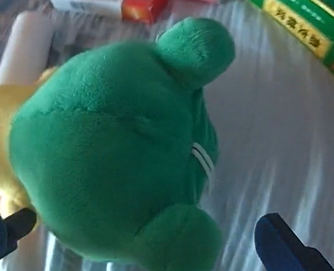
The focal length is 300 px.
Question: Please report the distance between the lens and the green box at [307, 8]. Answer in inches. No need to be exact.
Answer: 8 inches

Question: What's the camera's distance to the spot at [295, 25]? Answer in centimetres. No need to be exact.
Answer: 24 centimetres

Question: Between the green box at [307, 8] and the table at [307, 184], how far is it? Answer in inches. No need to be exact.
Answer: 5 inches

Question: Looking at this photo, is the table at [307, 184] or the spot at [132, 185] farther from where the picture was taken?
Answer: The table at [307, 184]

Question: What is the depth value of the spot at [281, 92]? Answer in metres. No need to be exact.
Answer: 0.22 metres

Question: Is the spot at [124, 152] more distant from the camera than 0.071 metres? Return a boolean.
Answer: True

